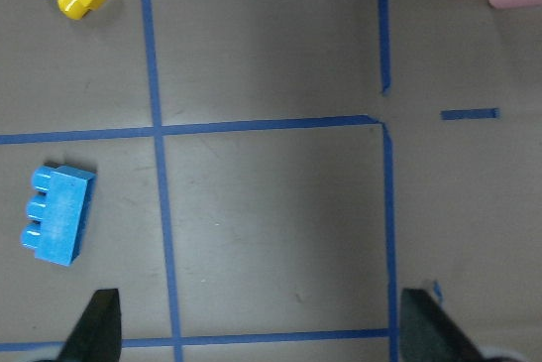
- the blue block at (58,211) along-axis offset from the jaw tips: 308 mm.
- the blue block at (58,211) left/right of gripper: Left.
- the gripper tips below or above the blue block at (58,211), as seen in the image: Below.
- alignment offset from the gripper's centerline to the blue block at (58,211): Left 189 mm, down 60 mm.
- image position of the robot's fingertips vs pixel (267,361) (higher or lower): Higher.
